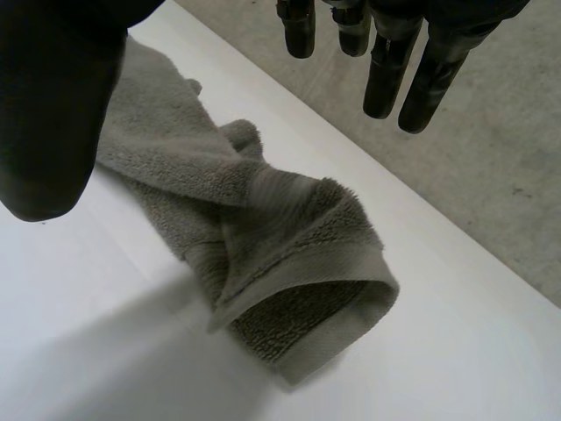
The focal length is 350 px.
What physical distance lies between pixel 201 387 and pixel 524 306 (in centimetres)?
50.8

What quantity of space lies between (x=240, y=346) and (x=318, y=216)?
9.6 centimetres

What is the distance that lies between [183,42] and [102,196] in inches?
18.86

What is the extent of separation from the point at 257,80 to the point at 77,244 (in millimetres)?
543

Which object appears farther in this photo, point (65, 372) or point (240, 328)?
point (240, 328)

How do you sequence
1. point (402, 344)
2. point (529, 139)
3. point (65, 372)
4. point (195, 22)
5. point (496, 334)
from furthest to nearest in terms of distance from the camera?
point (195, 22) > point (529, 139) > point (496, 334) > point (402, 344) > point (65, 372)

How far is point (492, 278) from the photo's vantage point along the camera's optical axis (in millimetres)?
512

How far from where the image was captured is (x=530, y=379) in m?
0.351

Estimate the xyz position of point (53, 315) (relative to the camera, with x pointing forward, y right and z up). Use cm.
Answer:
(17.5, -11.4, -5.5)

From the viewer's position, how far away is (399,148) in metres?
0.642

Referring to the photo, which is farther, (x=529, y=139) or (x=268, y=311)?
(x=529, y=139)

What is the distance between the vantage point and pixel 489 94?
549 mm

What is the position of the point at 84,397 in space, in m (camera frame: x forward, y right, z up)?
(0.156, -0.088, -0.087)

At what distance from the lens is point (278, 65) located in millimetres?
729

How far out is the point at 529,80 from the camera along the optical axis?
20.39 inches

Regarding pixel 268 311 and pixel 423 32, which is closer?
pixel 268 311

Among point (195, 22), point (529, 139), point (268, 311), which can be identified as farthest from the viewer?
point (195, 22)

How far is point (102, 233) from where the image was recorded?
22.1 centimetres

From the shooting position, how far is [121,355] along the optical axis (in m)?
0.177

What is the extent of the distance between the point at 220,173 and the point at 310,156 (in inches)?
11.94

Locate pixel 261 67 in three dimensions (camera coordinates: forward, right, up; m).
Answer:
(0.749, -0.034, 0.306)

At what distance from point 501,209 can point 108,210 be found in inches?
23.71

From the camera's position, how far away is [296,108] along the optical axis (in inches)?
26.00
